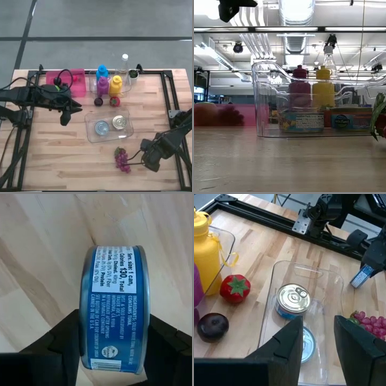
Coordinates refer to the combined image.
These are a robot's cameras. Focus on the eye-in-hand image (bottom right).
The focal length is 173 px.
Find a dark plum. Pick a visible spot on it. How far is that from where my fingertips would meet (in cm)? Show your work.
Where the fingertips would meet: at (320, 321), depth ≈ 11.0 cm
Dark plum: at (212, 326), depth ≈ 32.0 cm
Forward = object depth - fingertip depth = 32.0 - 11.0 = 21.0 cm
Right of the fingertips ≈ -18.1 cm
Down from the fingertips ≈ 4.6 cm
Total distance = √(forward² + right² + down²) = √(21.0² + (-18.1)² + 4.6²) = 28.1 cm
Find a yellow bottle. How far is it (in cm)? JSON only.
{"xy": [199, 247], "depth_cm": 30.7}
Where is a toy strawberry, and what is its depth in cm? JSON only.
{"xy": [236, 288], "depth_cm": 37.8}
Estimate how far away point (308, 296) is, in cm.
43.2
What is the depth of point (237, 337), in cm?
36.9
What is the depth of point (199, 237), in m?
0.300
